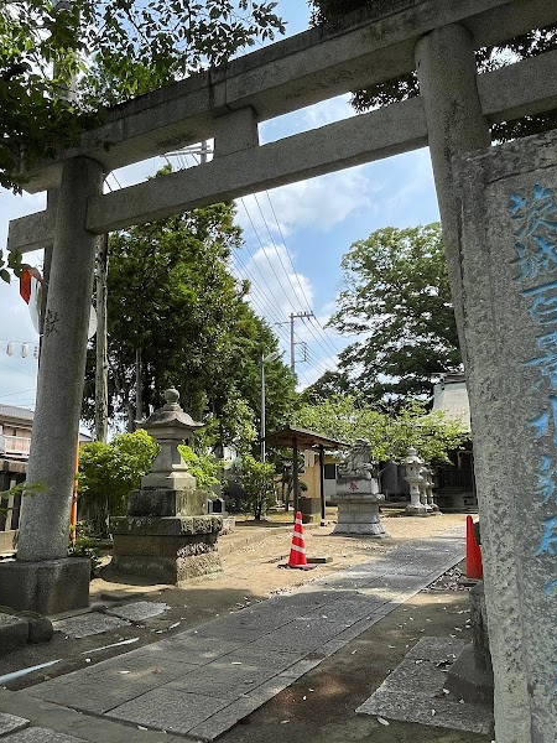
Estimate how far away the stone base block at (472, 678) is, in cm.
343.9
